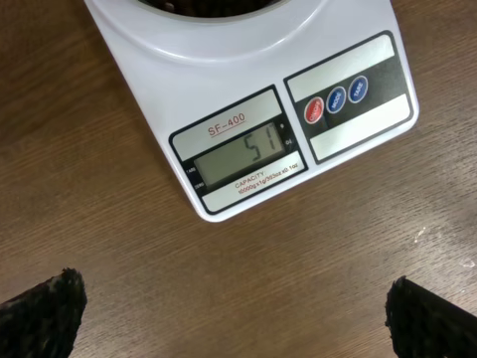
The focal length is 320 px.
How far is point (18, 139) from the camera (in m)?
0.196
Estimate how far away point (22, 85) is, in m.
0.192
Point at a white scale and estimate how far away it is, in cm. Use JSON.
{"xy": [273, 88], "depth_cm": 18.2}
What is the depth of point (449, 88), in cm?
21.4
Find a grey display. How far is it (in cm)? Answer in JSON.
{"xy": [253, 148], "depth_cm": 19.0}
